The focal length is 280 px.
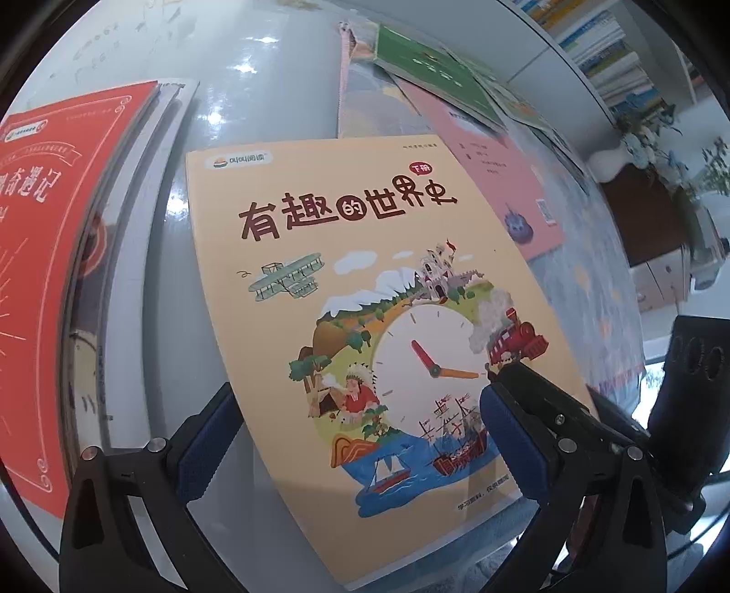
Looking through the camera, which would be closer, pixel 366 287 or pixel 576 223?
pixel 366 287

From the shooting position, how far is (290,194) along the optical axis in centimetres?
13.3

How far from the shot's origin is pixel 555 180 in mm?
310

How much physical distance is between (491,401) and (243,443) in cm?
10.5

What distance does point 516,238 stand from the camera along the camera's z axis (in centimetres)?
20.3

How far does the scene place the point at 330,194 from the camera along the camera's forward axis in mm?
141

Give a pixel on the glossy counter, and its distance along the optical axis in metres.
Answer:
(274,81), 0.149 metres

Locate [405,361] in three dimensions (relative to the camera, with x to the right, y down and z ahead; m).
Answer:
(0.020, 0.027, 0.129)

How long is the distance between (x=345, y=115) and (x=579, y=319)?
0.966 feet

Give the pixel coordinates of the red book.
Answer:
(46, 255)

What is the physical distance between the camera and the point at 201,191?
0.115m

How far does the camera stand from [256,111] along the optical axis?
5.39 inches

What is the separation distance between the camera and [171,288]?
0.105 meters

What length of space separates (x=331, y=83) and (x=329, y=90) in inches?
0.44

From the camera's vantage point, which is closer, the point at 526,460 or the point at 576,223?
the point at 526,460

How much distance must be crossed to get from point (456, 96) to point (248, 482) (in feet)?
1.171

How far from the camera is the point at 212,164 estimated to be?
0.120 m

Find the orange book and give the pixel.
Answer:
[361,319]

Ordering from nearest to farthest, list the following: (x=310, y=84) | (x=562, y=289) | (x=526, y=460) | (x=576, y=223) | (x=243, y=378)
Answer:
(x=526, y=460) → (x=243, y=378) → (x=310, y=84) → (x=562, y=289) → (x=576, y=223)

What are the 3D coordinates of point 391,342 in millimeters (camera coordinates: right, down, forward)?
(13, 18, 129)
